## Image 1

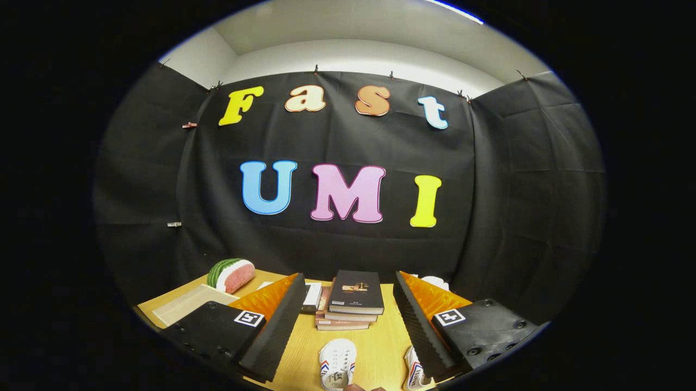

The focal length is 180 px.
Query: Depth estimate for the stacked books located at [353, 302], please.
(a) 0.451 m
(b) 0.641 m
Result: (a)
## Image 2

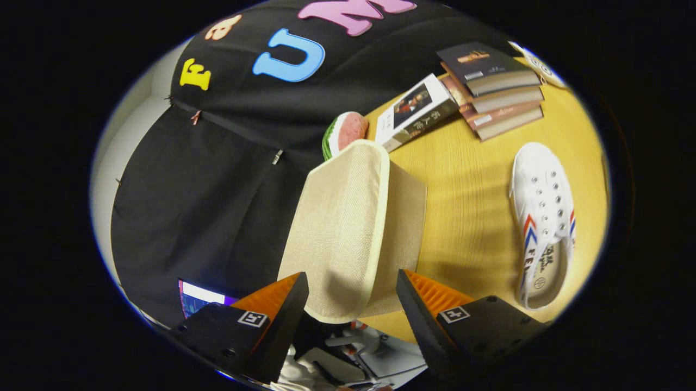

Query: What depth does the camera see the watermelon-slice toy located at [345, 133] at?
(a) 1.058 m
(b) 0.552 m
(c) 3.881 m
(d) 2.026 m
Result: (b)
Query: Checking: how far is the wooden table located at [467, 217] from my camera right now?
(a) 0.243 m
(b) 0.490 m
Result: (a)
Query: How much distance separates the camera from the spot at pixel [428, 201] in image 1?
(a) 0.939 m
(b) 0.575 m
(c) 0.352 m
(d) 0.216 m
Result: (a)
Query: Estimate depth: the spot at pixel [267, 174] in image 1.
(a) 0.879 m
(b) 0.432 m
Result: (a)
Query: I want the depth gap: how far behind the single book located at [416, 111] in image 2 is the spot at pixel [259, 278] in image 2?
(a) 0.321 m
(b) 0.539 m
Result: (b)
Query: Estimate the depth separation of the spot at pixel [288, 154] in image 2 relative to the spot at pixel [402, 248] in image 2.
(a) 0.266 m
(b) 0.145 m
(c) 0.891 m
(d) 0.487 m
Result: (c)
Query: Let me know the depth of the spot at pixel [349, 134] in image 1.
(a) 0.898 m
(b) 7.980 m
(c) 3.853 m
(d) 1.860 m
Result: (a)
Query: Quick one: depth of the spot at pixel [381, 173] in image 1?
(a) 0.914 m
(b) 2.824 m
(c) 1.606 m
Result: (a)
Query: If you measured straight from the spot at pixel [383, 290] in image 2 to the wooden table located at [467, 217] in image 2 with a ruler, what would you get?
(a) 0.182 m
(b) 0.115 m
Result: (a)
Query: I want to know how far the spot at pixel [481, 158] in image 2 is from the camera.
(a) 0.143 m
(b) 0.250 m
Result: (b)
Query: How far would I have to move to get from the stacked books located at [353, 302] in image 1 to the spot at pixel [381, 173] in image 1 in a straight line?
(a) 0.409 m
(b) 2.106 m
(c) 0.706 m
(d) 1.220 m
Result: (c)
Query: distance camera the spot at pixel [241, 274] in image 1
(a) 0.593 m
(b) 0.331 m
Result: (a)
